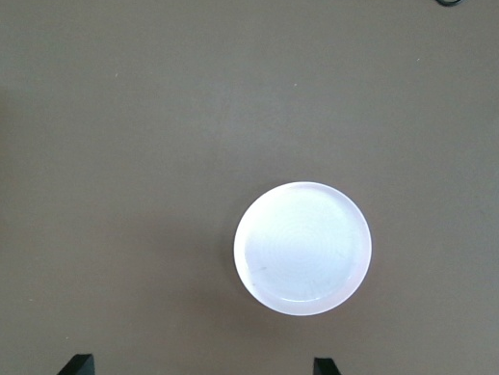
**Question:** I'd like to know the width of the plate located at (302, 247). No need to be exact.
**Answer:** 0.19m

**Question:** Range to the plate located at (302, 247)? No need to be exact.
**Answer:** 0.52m

